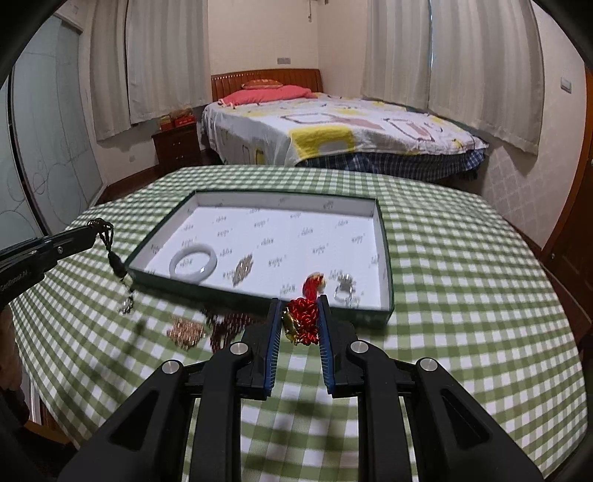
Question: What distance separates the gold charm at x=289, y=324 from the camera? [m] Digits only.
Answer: 0.110

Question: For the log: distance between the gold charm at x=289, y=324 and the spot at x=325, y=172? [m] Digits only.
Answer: 0.497

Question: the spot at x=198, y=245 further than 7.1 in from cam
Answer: yes

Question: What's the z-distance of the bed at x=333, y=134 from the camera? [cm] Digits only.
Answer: 61.7

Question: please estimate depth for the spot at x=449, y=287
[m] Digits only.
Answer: 0.237

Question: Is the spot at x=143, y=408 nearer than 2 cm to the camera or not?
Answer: no

